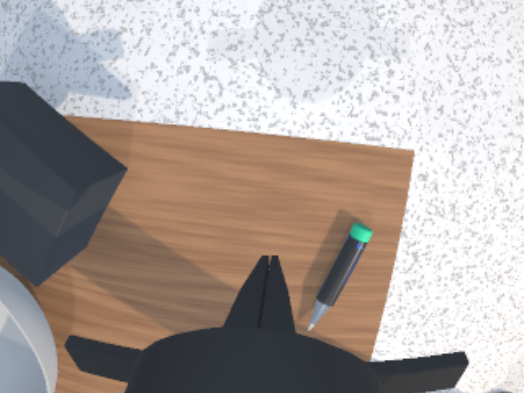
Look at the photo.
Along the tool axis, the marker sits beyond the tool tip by 68 mm.
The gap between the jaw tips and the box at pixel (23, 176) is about 143 mm.
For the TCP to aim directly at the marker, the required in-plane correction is 42 mm to the right and 67 mm down.
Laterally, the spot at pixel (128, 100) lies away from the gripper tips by 106 mm to the left.
